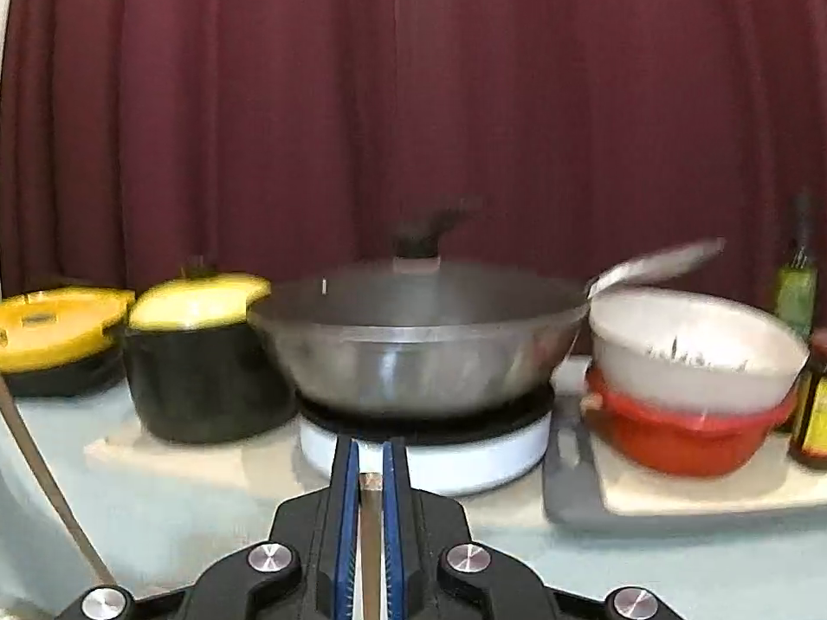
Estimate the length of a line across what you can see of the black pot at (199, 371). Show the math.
Actual size ≈ 18.9 cm
Edge pixels: (185, 280), (223, 441)
Apparent size = √((223 − 185)² + (441 − 280)²) = 165 px
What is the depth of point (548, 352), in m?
0.415
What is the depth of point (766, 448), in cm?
42.7
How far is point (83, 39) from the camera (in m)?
0.928
